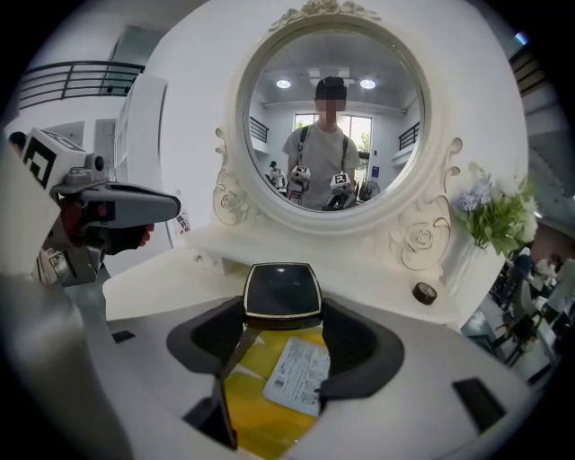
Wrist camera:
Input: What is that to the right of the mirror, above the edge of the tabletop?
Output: A bunch of white and purple flowers
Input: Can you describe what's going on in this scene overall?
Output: A gripper is working at a white vanity table with an ornate oval mirror, with a second gripper visible on the left. The mirror reflects a person in a light T-shirt and dark cap holding the devices in a bright room. Flowers stand to the right of the mirror, and more people are seated in the background at the far right.
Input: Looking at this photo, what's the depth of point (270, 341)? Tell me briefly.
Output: I'd estimate 19.8 cm.
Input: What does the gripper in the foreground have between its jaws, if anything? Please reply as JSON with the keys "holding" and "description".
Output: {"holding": true, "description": "an item with a glossy black square part edged in gold, and a yellow area with a pale printed label below it"}
